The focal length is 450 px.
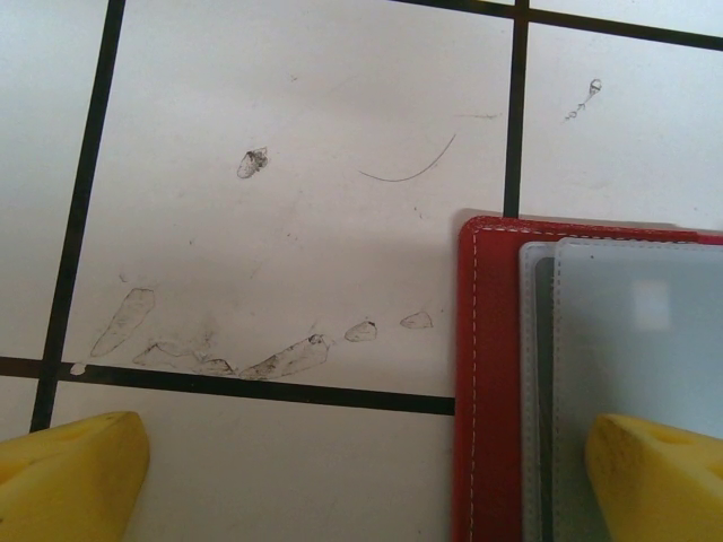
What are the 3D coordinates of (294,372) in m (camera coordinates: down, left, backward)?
(0.022, 0.014, -0.100)

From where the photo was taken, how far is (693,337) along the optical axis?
0.098 meters

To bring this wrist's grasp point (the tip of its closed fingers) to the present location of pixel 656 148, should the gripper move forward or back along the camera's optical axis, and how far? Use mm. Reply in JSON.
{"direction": "forward", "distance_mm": 19}

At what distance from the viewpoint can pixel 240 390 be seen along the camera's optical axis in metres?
0.098

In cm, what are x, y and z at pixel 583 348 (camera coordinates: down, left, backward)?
(1.6, -4.9, -9.7)

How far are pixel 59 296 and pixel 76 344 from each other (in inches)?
0.45

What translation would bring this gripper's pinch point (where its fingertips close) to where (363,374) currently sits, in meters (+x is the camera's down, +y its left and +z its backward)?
(-0.012, 0.001, -0.007)

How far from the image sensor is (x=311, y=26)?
109mm

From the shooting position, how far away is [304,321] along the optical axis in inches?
3.98

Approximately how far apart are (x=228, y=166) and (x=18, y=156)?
47 millimetres

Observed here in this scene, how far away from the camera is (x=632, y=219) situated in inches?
4.34

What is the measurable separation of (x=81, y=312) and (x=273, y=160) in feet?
0.178

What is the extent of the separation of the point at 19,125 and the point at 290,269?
0.070 meters

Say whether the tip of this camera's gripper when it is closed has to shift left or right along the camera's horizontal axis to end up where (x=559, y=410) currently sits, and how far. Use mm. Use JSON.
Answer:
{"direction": "right", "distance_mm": 42}

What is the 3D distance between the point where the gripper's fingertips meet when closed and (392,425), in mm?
9

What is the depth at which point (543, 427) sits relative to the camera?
96mm

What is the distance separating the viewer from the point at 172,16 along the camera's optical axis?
10.7 centimetres

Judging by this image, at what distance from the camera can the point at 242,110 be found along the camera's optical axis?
0.105 meters

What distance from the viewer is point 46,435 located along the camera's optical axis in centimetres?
7.9

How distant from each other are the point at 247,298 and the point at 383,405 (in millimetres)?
39

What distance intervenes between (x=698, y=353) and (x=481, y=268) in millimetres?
51

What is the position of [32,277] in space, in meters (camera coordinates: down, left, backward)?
(0.001, 0.072, -0.097)
